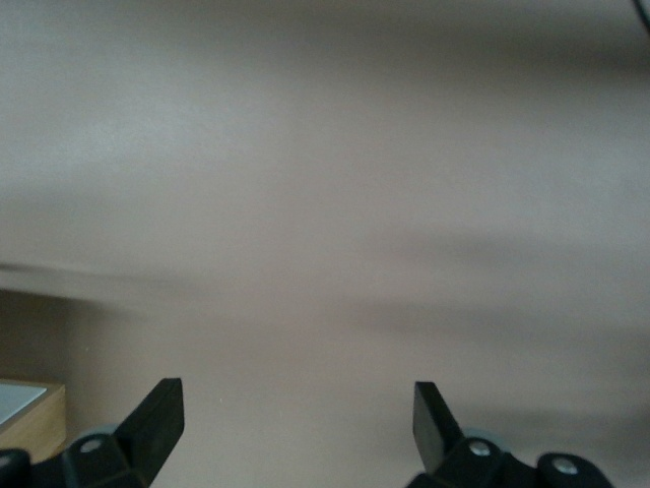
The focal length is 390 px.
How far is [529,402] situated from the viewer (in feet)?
1.575

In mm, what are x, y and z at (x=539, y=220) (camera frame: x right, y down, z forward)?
(239, -29, 440)

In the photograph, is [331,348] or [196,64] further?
[331,348]

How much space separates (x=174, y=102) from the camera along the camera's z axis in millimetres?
419

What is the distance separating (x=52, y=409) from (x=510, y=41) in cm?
66.3

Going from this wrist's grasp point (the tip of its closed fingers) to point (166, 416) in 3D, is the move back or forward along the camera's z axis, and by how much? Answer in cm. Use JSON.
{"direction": "back", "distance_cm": 3.0}

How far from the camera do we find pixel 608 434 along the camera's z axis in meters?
0.487

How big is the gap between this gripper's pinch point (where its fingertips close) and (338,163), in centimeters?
30.6

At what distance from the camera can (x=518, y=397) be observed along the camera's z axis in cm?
47.9

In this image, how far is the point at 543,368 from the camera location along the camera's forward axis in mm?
472

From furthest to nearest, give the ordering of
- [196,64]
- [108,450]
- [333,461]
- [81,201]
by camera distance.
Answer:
[333,461] > [81,201] > [196,64] > [108,450]

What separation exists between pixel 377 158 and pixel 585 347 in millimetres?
337

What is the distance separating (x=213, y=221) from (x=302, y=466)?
1.078ft

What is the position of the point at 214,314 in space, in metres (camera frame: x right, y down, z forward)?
(-0.133, 0.081, 0.462)

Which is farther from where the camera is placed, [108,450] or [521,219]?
[521,219]

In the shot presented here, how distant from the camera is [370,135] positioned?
1.392 feet

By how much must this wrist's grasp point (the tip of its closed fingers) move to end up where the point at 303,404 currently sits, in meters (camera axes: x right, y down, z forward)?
(-0.019, 0.135, 0.319)

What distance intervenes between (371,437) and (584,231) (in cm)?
35.3

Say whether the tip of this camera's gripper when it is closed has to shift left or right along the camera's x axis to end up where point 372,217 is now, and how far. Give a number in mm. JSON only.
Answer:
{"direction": "right", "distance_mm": 61}

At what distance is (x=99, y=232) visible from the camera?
1.462 ft

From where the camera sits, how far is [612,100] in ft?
1.364

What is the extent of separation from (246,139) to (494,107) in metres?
0.269

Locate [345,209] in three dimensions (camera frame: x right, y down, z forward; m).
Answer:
(0.020, -0.040, 0.439)

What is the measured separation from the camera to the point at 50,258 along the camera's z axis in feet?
1.481

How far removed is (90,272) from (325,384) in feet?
1.006

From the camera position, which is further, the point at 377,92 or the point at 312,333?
the point at 312,333

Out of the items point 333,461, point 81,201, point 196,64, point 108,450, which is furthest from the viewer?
point 333,461
